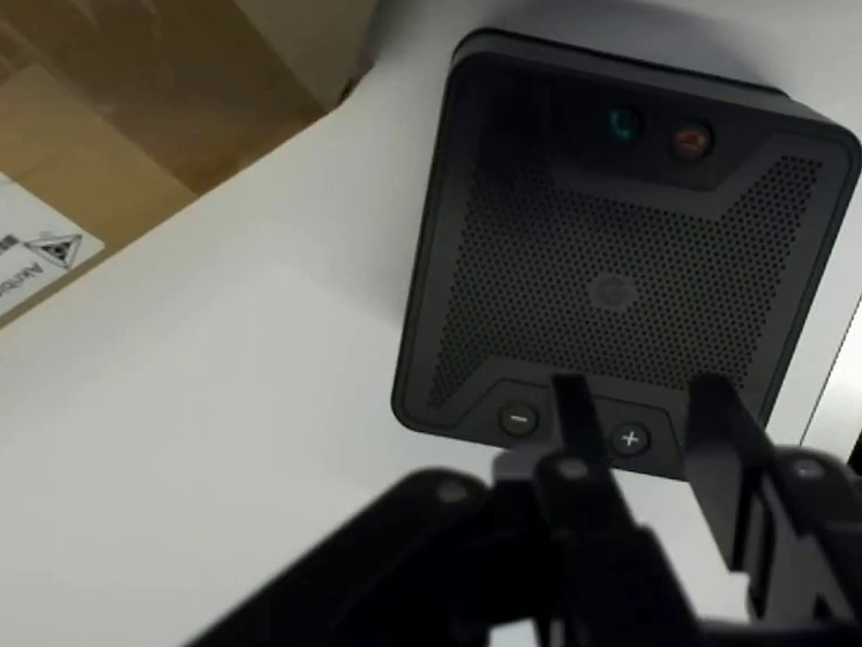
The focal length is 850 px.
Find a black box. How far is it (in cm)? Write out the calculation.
Location: (623, 255)
Edges: (421, 223), (811, 304)
Size in pixels = √((811 − 421)² + (304 − 223)²) = 398 px
Actual size ≈ 11.9 cm
Distance from the camera = focal length × actual size / size in pixels = 850 × 11.9 / 398 = 25.4 cm
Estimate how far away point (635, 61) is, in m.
0.286
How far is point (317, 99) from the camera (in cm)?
24.1
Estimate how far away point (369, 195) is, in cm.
31.1
